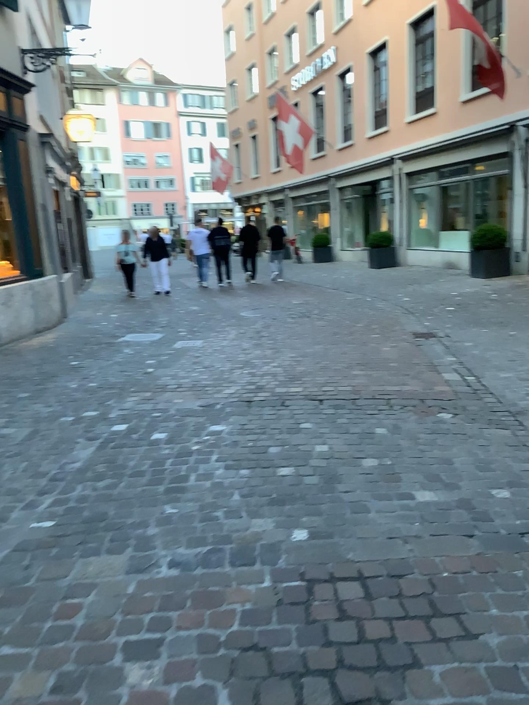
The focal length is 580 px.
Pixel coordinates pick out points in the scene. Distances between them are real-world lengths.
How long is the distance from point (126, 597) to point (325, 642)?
72 centimetres

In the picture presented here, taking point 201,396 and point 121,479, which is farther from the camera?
point 201,396

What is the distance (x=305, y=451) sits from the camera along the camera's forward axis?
10.7 ft

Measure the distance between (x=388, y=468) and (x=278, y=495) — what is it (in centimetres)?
63

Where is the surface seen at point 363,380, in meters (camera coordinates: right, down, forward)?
(0.81, 0.28, 4.70)

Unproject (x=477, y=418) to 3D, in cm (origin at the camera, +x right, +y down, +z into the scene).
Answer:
(134, 46, 367)

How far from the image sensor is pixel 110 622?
75.6 inches

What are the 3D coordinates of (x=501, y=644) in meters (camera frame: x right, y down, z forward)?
(0.70, 0.88, 1.72)

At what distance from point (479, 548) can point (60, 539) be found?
171cm

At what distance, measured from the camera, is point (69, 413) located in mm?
4230

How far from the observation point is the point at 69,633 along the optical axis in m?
1.88

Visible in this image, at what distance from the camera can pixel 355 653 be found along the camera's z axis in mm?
1714

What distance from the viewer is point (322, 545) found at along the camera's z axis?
7.58 ft

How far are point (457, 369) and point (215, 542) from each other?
3167 millimetres

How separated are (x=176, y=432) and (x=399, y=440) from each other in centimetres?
138

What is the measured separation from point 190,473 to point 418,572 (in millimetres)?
1357

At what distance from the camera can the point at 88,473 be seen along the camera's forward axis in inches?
124

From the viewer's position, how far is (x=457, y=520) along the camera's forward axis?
2.46m

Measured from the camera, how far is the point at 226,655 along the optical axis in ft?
5.70
